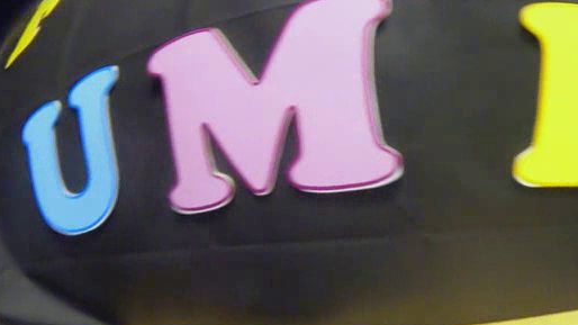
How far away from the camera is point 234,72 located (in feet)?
1.590

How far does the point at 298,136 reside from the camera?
47.6 cm

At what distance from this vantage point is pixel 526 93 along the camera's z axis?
36.4cm

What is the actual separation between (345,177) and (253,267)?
0.770 ft

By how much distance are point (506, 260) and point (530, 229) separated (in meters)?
0.066

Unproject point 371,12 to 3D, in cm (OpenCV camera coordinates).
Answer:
(7.5, -21.1, 41.0)

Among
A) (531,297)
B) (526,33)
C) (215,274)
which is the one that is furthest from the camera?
(215,274)

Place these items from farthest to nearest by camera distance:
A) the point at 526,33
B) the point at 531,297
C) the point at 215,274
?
1. the point at 215,274
2. the point at 531,297
3. the point at 526,33

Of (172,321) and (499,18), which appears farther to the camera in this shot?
(172,321)

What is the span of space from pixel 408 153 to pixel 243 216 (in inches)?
10.29

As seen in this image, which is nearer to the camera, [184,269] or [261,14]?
[261,14]

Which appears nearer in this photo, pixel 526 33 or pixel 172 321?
pixel 526 33

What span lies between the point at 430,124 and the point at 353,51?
0.467 feet

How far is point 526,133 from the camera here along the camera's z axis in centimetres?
37.5

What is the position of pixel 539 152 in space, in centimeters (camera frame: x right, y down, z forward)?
(30.3, -2.9, 37.4)

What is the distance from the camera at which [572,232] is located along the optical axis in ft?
1.236

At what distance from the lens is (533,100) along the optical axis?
0.363m

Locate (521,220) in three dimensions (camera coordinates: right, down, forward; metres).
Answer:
(0.307, 0.081, 0.402)

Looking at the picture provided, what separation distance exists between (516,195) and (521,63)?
0.653 ft

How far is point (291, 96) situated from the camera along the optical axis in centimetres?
46.6

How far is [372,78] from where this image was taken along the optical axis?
0.427 m

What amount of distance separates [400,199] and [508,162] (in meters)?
0.152

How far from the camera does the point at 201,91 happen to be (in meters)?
0.508
